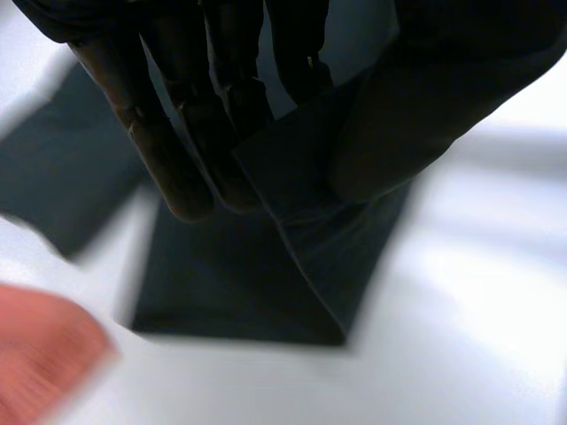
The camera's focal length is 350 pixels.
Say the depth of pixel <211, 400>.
~26.5 centimeters
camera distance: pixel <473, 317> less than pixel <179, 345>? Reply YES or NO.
YES
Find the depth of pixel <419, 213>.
~28.1 centimeters
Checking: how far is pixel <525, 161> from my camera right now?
~27.0 centimeters
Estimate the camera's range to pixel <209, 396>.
~26.6 centimeters
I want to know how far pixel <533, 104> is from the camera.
~28.0 centimeters
